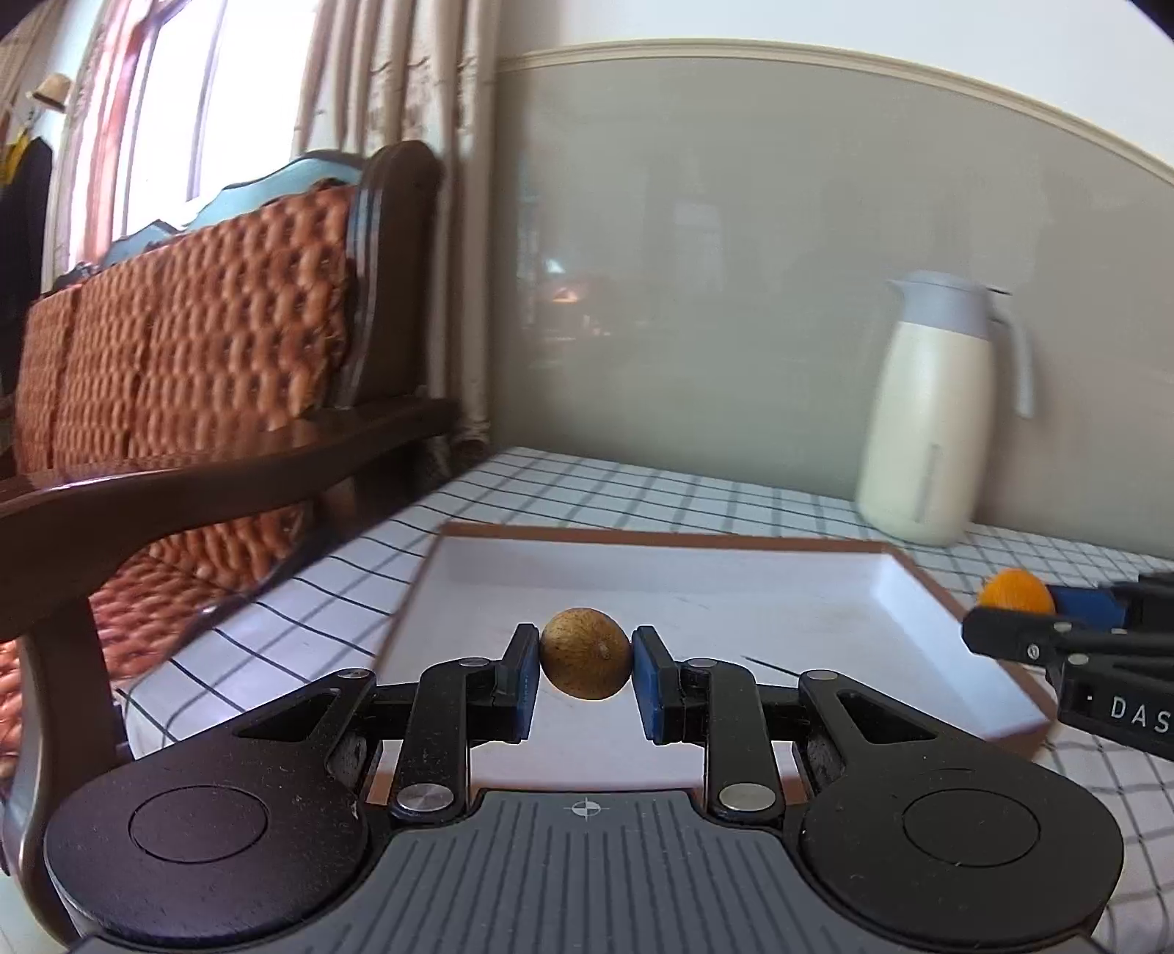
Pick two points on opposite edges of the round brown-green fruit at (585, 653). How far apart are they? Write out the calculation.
Physical span ~ 2.4 cm
Edges: (585, 607), (585, 699)
Span in the image = 699 - 607 = 92 px
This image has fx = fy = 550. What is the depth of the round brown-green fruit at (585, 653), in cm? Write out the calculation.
Depth = focal length * physical span / span in the image = 550 * 2.4 / 92 = 14.3 cm
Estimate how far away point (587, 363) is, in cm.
70.1
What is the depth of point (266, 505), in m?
0.402
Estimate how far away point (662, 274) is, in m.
0.633
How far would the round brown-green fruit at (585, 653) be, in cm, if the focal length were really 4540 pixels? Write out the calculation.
Depth = focal length * physical span / span in the image = 4540 * 2.4 / 92 = 118.4 cm
